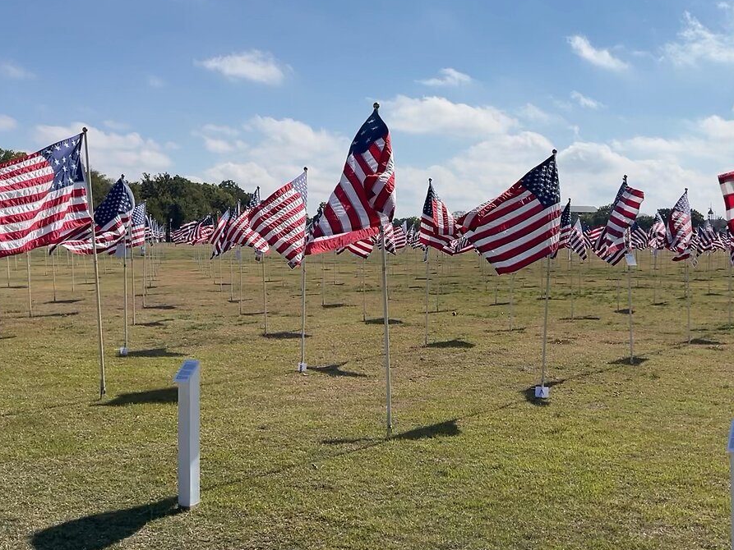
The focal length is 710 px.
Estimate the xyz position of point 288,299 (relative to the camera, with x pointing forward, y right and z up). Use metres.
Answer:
(32.16, -3.56, -1.10)

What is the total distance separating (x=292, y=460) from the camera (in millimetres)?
9109

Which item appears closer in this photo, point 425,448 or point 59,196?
point 425,448

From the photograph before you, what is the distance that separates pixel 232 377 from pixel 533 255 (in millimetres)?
6414

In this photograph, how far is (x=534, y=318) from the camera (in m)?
24.5

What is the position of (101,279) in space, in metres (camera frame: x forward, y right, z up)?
(43.59, -16.29, -0.28)

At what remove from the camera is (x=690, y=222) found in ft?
80.1

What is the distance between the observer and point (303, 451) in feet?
31.0

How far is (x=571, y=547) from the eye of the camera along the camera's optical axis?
6.58 metres

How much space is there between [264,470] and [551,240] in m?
6.68

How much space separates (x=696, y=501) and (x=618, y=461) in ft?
4.64

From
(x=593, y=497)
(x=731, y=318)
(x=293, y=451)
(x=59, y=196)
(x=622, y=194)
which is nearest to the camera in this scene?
(x=593, y=497)

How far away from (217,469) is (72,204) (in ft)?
19.2

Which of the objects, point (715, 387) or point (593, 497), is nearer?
point (593, 497)

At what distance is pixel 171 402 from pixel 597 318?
1697 centimetres

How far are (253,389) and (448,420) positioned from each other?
158 inches

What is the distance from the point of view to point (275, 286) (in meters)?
40.2

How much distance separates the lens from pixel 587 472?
861cm

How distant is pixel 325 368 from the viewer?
15631 mm

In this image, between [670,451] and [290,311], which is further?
[290,311]

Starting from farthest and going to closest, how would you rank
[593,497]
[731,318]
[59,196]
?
1. [731,318]
2. [59,196]
3. [593,497]

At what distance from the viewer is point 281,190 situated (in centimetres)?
1603

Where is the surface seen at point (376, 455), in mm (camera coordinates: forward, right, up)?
(9331, 128, -2356)
